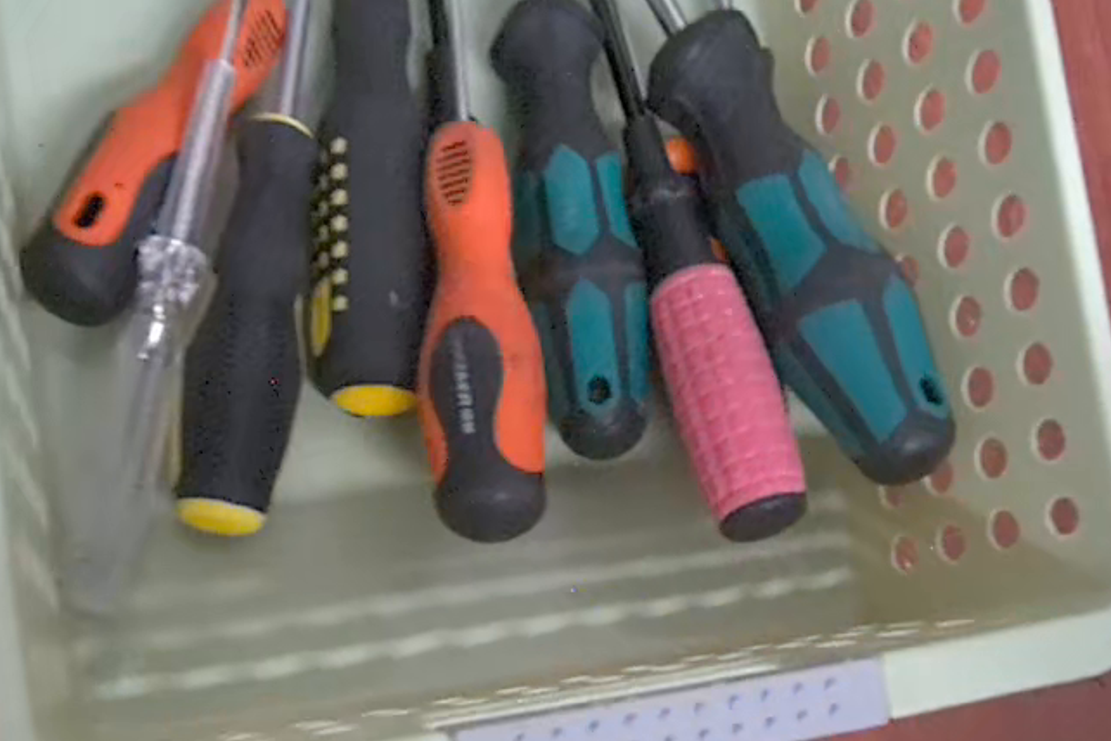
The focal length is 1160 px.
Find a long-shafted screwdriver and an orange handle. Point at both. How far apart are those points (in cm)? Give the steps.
Long-shafted screwdriver: pixel (244, 360), depth ~ 24.0 cm
Orange handle: pixel (487, 388), depth ~ 23.4 cm
Gap in the image plane ~ 5.0 cm
Depth gap = 24.0 - 23.4 = 0.6 cm
Total distance = sqrt(gap in the image plane**2 + depth gap**2) = sqrt(5.0**2 + 0.6**2) = 5.0 cm
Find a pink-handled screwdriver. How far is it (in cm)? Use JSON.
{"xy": [705, 331], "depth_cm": 25.3}
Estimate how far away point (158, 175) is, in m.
0.240
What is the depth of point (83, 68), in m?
0.260
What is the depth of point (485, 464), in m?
0.231
